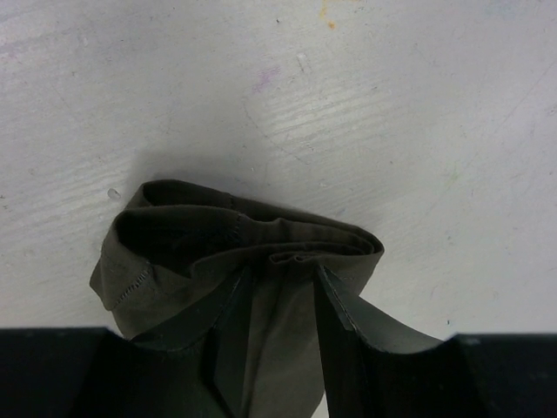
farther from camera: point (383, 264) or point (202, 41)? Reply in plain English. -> From the camera's viewpoint, the farther of point (383, 264) and point (202, 41) is point (383, 264).
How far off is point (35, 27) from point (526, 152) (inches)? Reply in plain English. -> Point (526, 152) and point (35, 27) sit about 8.7 inches from each other.
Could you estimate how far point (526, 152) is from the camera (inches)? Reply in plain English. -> By my estimate, point (526, 152) is 7.1 inches from the camera.
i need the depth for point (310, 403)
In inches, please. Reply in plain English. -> The camera is separated from point (310, 403) by 7.9 inches.
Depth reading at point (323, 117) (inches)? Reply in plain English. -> In camera coordinates, point (323, 117) has a depth of 5.6 inches.
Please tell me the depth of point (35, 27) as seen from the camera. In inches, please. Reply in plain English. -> The camera sees point (35, 27) at a depth of 4.1 inches.
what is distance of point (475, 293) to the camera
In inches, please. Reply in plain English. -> The distance between the camera and point (475, 293) comes out to 9.1 inches.
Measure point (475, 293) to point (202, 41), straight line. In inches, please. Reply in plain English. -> As the crow flies, point (475, 293) to point (202, 41) is 8.8 inches.
